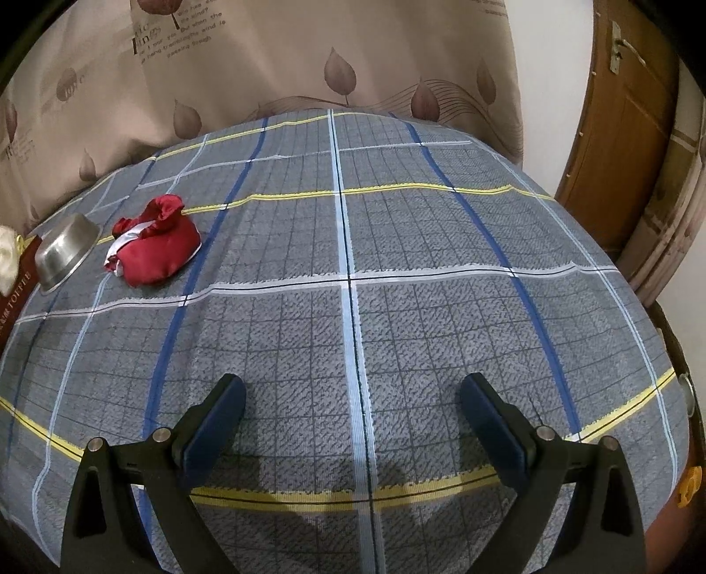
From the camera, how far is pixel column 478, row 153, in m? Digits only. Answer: 0.260
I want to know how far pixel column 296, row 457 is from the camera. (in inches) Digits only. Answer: 3.5
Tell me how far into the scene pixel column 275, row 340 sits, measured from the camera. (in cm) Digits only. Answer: 12.2
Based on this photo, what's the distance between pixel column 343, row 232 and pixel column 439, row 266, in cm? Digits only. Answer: 6.5
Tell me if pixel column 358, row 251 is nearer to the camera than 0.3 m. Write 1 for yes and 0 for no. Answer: 1
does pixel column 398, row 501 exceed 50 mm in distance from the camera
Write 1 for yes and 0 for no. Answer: 1
